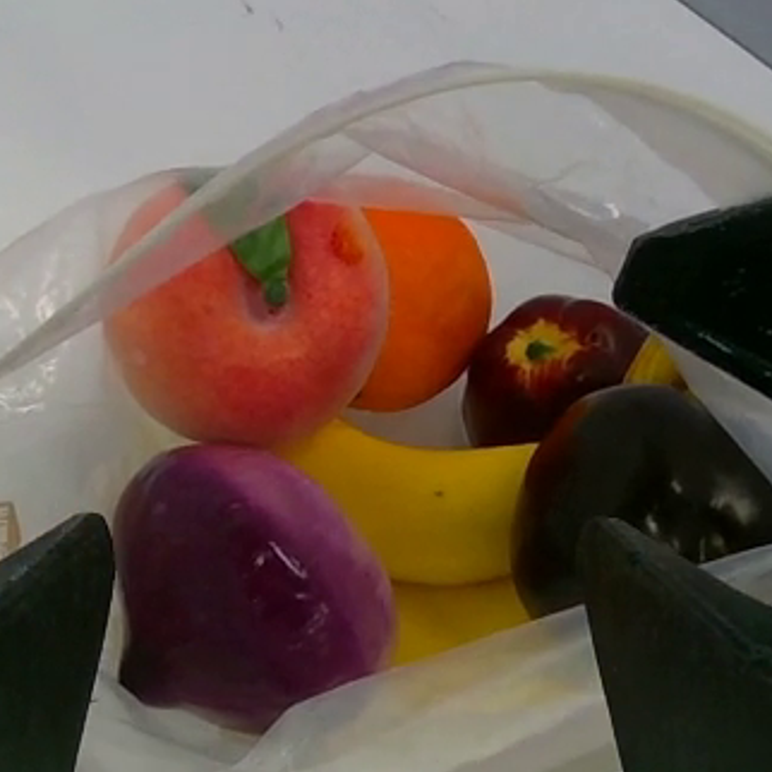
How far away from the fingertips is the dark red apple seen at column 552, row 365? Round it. approx. 0.15 m
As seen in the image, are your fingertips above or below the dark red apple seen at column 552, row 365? below
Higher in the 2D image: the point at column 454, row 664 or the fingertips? the fingertips
